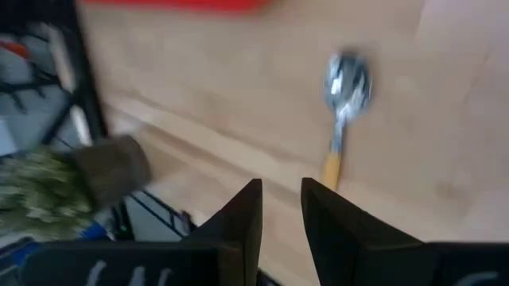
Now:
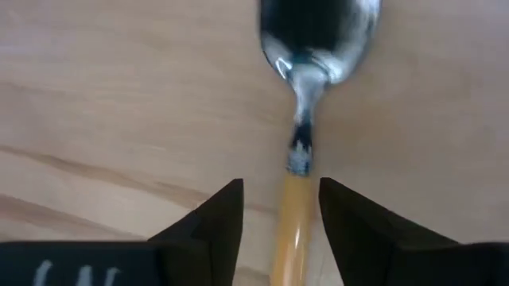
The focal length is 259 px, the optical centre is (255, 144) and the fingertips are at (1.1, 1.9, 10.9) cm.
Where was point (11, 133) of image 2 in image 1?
[201, 113]
